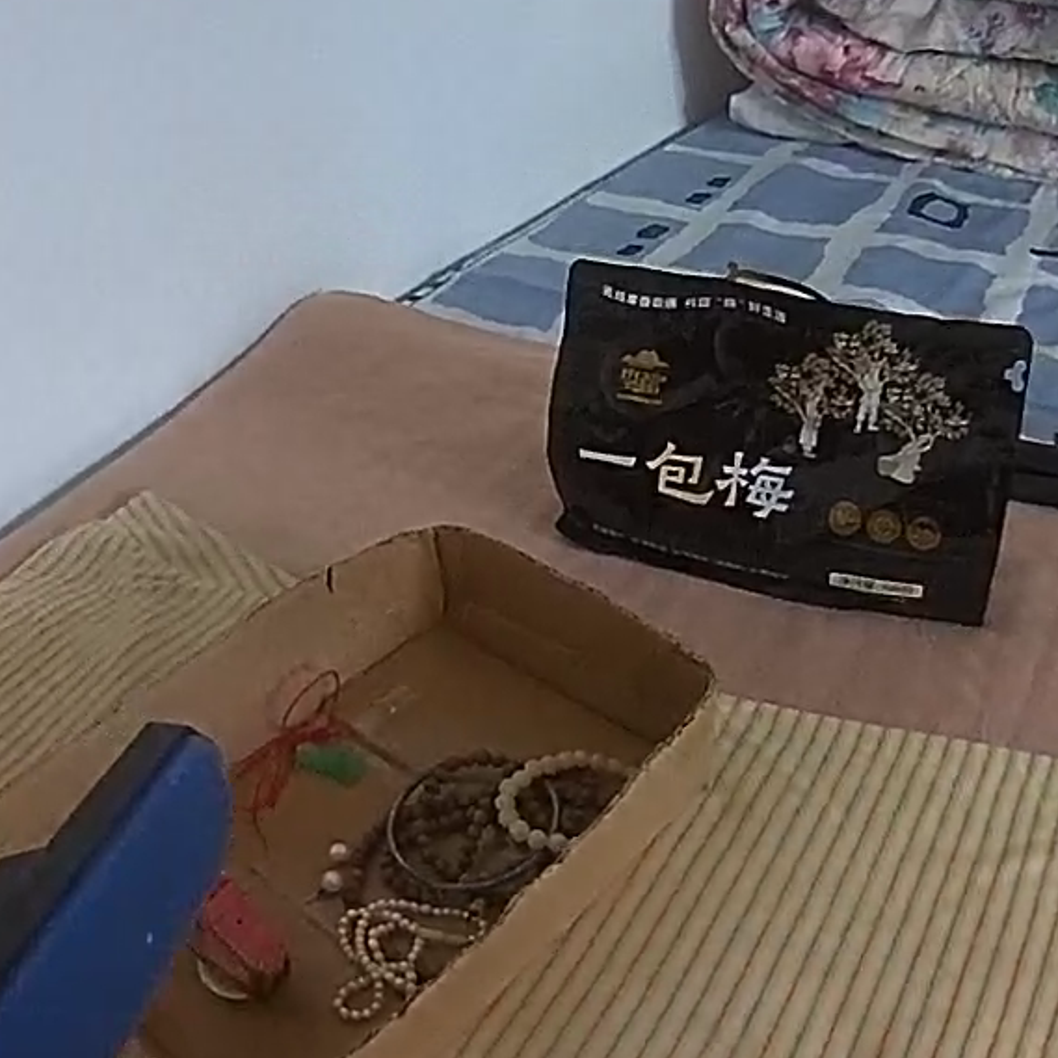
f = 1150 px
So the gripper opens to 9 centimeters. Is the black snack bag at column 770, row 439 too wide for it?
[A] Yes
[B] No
A
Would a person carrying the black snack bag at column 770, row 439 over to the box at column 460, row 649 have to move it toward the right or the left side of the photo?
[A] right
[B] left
B
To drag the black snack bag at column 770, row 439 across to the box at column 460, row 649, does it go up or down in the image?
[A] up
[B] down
B
